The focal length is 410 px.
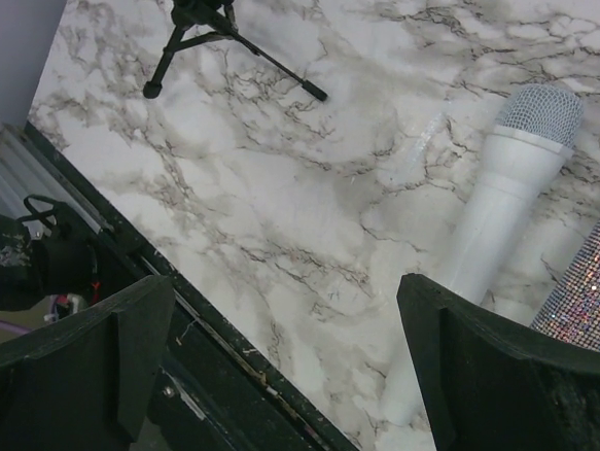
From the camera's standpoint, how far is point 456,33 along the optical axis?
28.6cm

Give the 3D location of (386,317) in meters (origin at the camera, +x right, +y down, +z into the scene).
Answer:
(0.066, 0.070, 0.305)

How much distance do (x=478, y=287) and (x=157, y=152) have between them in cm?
34.2

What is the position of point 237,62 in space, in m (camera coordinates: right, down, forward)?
(-0.060, -0.155, 0.384)

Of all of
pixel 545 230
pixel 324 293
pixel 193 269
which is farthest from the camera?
pixel 193 269

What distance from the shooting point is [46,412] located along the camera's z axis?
75 mm

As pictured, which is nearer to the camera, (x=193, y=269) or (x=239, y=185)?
(x=239, y=185)

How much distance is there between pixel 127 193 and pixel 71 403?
1.350 ft

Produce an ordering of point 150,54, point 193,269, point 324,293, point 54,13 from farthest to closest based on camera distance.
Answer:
point 54,13 → point 150,54 → point 193,269 → point 324,293

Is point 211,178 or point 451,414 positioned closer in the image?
point 451,414

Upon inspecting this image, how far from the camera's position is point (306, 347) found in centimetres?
33.9

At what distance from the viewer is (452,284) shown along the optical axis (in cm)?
25.9

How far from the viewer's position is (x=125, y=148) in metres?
0.463

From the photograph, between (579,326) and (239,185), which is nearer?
(579,326)

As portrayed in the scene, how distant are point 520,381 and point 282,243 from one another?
0.291 m

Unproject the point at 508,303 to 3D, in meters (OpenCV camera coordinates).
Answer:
(0.138, 0.051, 0.264)

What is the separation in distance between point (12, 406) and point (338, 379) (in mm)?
286

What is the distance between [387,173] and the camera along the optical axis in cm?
30.8

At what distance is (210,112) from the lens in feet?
1.309

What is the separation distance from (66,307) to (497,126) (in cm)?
51.7

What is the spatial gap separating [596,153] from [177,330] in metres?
0.383

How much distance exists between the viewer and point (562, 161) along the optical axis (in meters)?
0.224

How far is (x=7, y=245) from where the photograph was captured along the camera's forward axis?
0.375 metres
